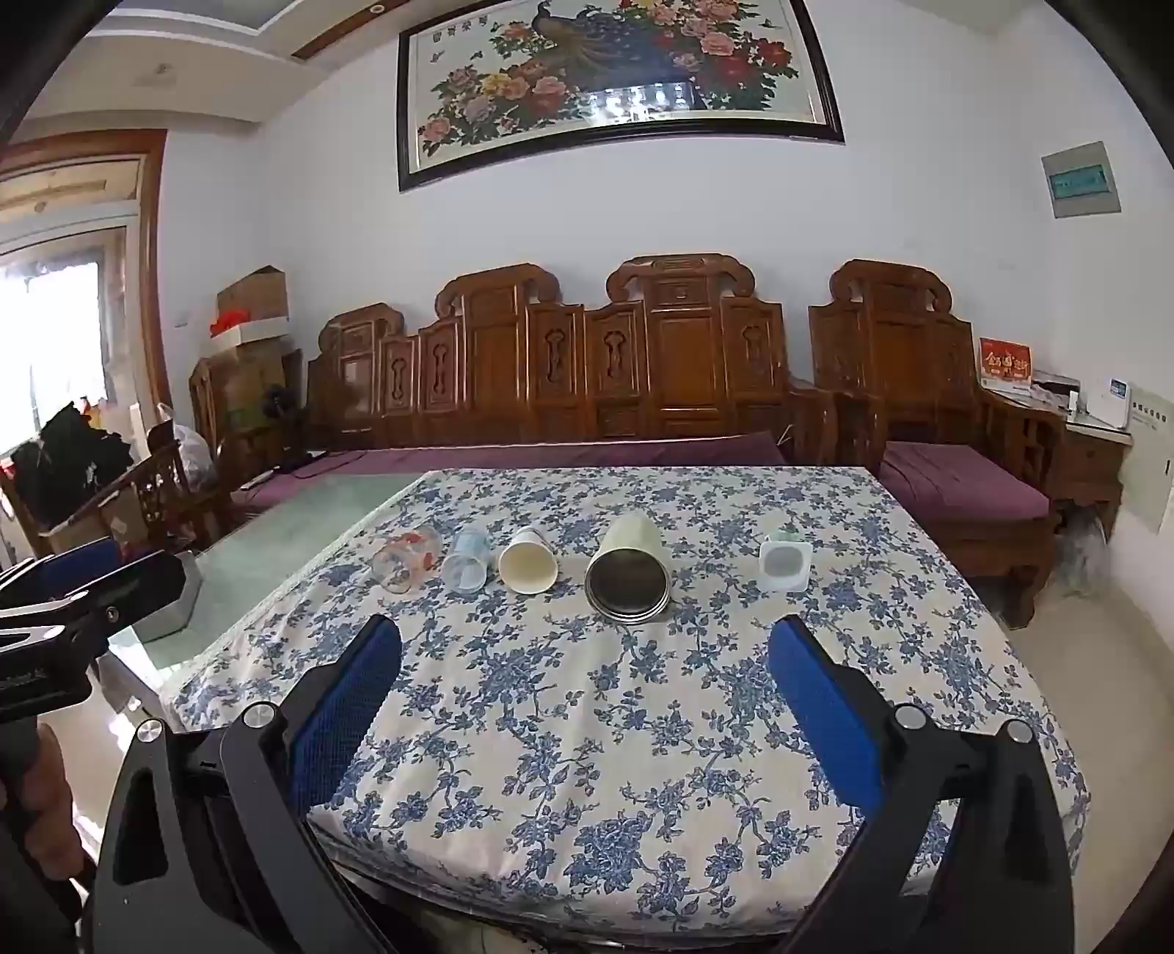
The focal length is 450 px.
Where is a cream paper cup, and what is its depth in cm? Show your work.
Location: (527, 563)
Endpoints: (508, 545), (550, 587)
Size in pixels = √((550 - 508)² + (587 - 545)²) = 59 px
Physical size ≈ 7.4 cm
Distance from the camera = focal length · physical size / size in pixels = 450 · 7.4 / 59 = 56.4 cm
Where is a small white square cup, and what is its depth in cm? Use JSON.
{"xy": [784, 561], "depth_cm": 48.8}
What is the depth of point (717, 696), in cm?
36.5
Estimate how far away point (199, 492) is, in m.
1.428
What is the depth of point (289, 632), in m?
0.475
